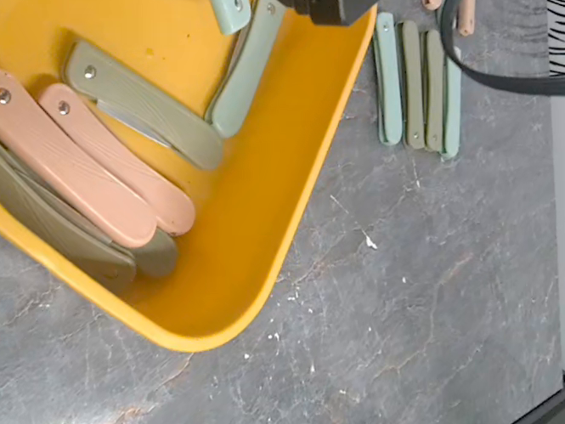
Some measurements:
**Question:** Distance of pixel <94, 184> from the lens? (in m) Return JSON.
**Answer:** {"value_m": 0.241}

**Question:** How much distance separates the camera from pixel <505, 381>? (in m) Return JSON.
**Answer:** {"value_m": 0.624}

**Question:** is pixel <35, 205> more distant from the lens than pixel <108, 380>
Return JSON.
**Answer:** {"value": false}

**Question:** Tell me if pixel <550, 259> is beyond 0.3 metres from the camera. Return JSON.
**Answer:** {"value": true}

**Question:** please estimate depth for pixel <327, 256>
(in m) Return JSON.
**Answer:** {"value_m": 0.405}

**Question:** Is pixel <206, 248> more distant from the camera than 0.17 metres? Return JSON.
**Answer:** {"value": true}

